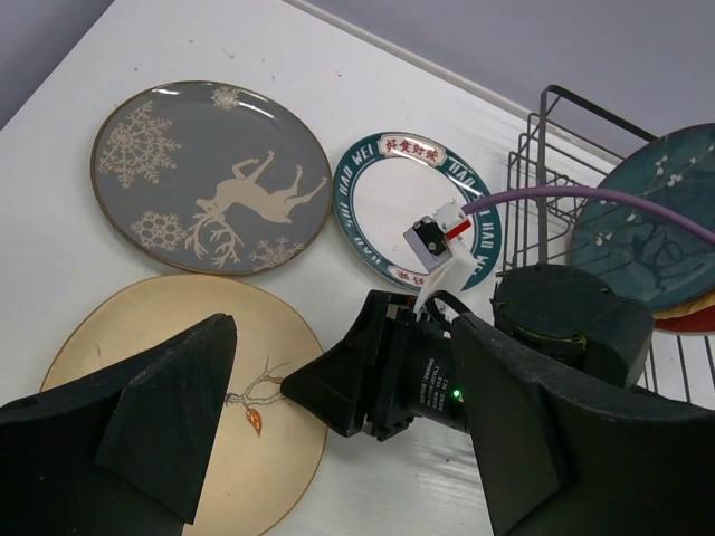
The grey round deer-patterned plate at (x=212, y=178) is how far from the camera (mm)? 412 millimetres
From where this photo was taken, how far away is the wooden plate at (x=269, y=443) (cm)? 34.0 centimetres
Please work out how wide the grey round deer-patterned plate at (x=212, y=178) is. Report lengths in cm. 21.1 centimetres
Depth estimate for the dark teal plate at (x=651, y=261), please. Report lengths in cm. 46.6 centimetres
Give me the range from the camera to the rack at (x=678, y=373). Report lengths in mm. 522 millimetres
